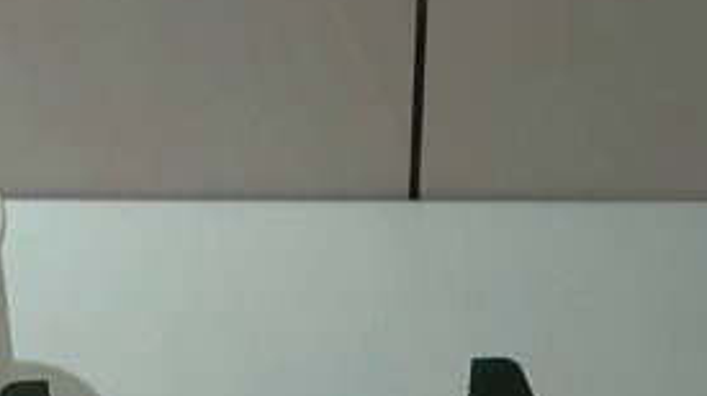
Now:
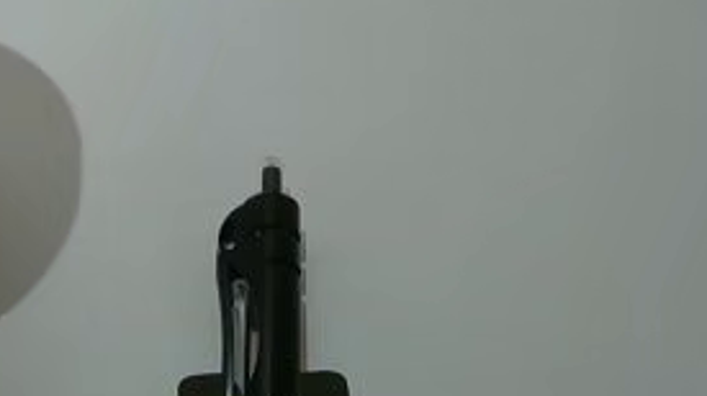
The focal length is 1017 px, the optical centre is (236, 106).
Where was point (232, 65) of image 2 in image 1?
[219, 382]
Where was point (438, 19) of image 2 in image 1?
[360, 347]
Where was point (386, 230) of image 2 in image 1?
out of view
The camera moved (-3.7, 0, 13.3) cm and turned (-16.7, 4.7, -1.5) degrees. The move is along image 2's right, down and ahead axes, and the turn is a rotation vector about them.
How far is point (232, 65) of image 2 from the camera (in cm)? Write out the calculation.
Match in image 1: (219, 382)
Lens distortion: small
Corrected for the turn = (219, 382) rotated by (16.7, -4.7, 1.5) degrees = (134, 78)
Disparity in x = 134 - 232 = -98 px
Pixels from centre = 134 - 236 = -102 px
Depth = (focal length * move right - pixels from centre * move ahead) / disparity = (1017 * (-3.7) - (-102) * 13.3) / (-98) = (-3762.9 - (-1356.6)) / (-98) = -2406.3 / (-98) = 24.6 cm
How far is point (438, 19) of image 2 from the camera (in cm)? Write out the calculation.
Match in image 1: (360, 347)
Lens distortion: small
Corrected for the turn = (360, 347) rotated by (16.7, -4.7, 1.5) degrees = (271, 47)
Disparity in x = 271 - 438 = -167 px
Pixels from centre = 271 - 236 = 35 px
Depth = (focal length * move right - pixels from centre * move ahead) / disparity = (1017 * (-3.7) - 35 * 13.3) / (-167) = (-3762.9 - 465.5) / (-167) = -4228.4 / (-167) = 25.3 cm
